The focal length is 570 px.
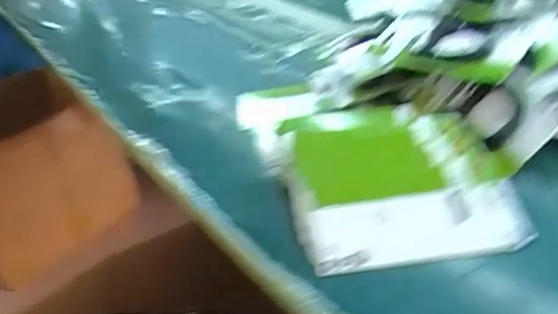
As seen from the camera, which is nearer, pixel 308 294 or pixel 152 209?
pixel 308 294

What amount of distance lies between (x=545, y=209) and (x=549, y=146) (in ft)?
0.337

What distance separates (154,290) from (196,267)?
0.094m

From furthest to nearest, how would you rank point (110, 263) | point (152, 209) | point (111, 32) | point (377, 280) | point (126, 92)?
point (152, 209) → point (111, 32) → point (110, 263) → point (126, 92) → point (377, 280)

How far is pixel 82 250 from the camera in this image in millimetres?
1767

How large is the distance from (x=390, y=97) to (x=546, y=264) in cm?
30.2

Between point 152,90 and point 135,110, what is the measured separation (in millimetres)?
68

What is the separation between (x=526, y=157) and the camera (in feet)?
1.894

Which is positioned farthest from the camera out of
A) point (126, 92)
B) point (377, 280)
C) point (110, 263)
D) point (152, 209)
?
point (152, 209)

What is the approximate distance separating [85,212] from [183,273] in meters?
0.812

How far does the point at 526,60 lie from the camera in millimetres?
654

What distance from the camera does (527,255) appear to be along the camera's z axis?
1.600ft

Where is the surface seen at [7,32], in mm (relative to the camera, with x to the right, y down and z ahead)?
(-730, -336, 1526)

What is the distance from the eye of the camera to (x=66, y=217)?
172.7 centimetres

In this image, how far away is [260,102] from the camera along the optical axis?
819 mm

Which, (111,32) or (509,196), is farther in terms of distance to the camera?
(111,32)

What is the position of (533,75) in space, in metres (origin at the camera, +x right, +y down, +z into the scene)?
(0.293, -0.093, 0.653)

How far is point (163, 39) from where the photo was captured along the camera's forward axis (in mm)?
1248

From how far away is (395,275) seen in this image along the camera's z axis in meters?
0.489

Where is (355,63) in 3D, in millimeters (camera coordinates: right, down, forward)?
(102, -123, 751)

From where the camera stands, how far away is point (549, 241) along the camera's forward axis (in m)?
0.491

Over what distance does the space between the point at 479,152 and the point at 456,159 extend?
31 mm

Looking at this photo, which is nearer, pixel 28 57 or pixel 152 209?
pixel 28 57
